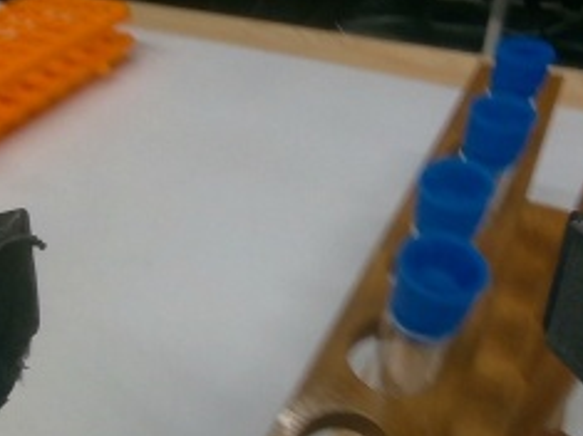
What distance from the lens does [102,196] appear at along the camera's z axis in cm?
32.3

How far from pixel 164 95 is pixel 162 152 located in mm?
79

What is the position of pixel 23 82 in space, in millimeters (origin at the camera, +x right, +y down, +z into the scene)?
(-202, -102, 384)

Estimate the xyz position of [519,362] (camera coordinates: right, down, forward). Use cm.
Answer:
(8.5, 5.5, 21.5)

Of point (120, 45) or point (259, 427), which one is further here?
point (120, 45)

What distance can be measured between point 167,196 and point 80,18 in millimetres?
209

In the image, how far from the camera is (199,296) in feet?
0.863

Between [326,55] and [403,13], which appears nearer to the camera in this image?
[326,55]

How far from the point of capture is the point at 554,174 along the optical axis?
32.3cm

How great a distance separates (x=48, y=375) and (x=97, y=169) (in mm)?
155

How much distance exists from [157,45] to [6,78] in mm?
161

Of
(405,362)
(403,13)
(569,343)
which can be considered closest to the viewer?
(569,343)

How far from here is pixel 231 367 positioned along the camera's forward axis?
23.2cm

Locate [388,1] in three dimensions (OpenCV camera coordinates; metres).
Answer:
(0.371, -0.849, 2.126)

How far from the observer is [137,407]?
21.9cm

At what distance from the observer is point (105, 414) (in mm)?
217

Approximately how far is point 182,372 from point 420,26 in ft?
6.375

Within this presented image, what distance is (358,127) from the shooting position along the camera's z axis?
368mm

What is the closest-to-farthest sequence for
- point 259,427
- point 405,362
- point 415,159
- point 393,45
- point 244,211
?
point 405,362, point 259,427, point 244,211, point 415,159, point 393,45

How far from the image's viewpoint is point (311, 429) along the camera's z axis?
0.126 metres

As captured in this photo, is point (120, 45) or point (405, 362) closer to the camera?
point (405, 362)

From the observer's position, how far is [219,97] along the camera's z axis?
0.408 m

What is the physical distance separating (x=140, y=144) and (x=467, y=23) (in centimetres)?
185.9
